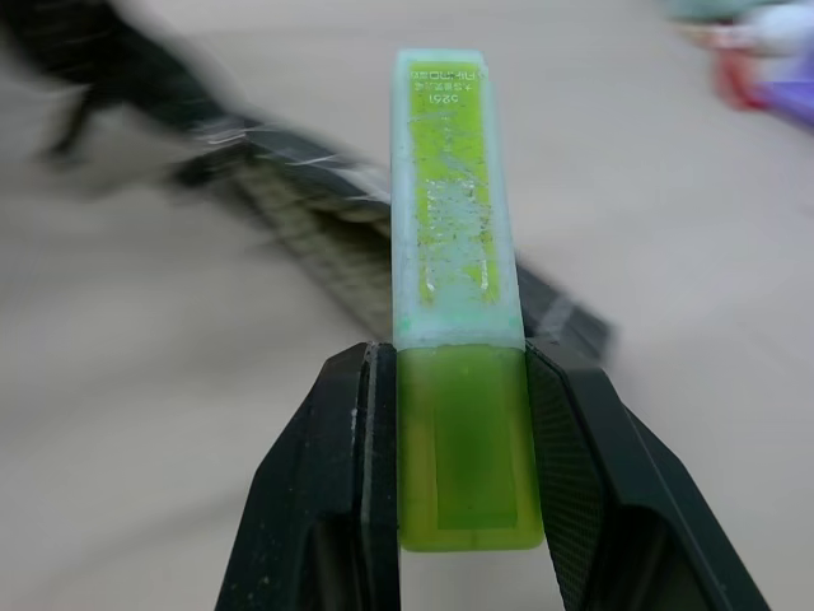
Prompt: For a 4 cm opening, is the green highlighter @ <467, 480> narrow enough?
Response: yes

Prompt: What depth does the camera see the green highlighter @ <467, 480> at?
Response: 0.082 m

